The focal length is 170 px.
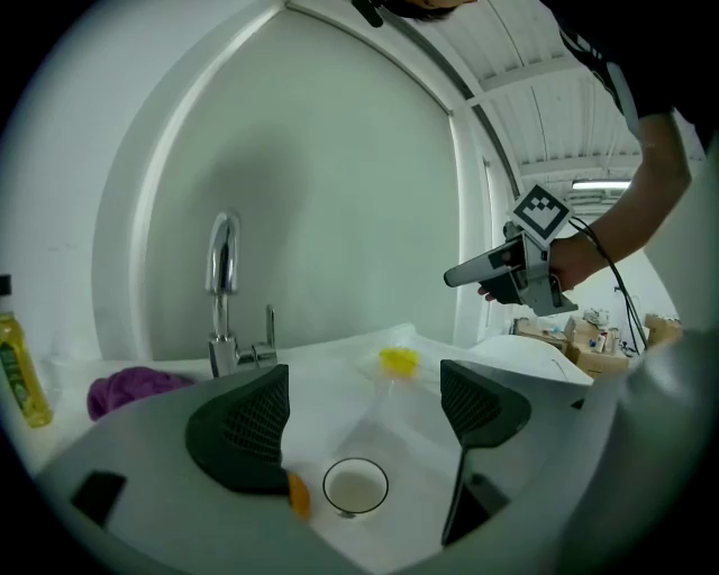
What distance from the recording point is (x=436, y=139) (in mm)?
892

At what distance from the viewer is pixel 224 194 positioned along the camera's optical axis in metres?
0.318

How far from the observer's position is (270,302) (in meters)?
0.407

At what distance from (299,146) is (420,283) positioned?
743mm

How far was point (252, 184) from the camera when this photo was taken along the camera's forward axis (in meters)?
0.355

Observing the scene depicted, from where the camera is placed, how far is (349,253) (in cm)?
54.7

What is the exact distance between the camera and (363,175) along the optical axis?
1.833ft

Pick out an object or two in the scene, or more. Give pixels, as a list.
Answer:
- cup (355, 487)

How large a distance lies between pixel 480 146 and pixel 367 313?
2.326 metres

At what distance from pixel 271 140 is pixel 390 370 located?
679 mm

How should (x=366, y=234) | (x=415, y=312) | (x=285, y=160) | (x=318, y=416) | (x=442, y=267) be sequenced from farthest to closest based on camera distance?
(x=442, y=267), (x=415, y=312), (x=366, y=234), (x=285, y=160), (x=318, y=416)

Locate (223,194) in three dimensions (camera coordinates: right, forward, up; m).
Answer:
(-0.333, 0.317, 0.220)

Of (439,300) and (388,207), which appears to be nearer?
(388,207)

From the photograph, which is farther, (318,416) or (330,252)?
(330,252)

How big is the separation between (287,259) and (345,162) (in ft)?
1.293

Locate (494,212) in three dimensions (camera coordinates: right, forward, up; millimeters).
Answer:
(1675, 1701, 904)

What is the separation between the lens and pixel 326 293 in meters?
0.505

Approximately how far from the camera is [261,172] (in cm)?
36.4
